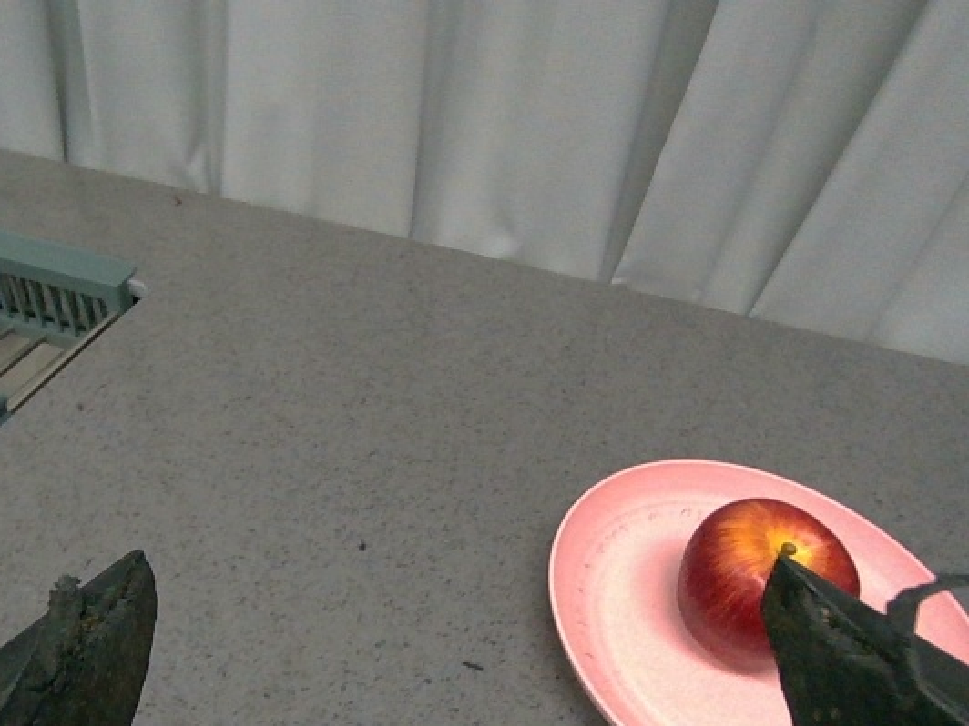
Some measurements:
Prompt: Of the gripper's left or right sides in the wrist camera view, which one lacks the apple?
Response: Left.

Prompt: From the viewpoint of someone looking back toward the camera, is the apple on their left or right?
Response: Left.

